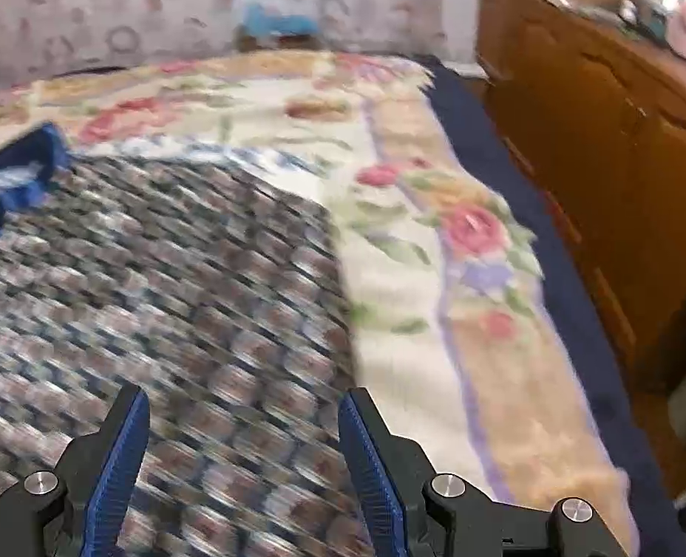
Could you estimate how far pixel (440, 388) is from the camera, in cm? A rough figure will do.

49 cm

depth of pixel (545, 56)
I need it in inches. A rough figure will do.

53 in

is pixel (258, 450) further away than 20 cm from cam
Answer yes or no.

no

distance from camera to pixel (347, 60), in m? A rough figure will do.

1.24 m

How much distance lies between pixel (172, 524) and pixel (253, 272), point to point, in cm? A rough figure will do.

12 cm

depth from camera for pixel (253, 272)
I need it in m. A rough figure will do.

0.22 m

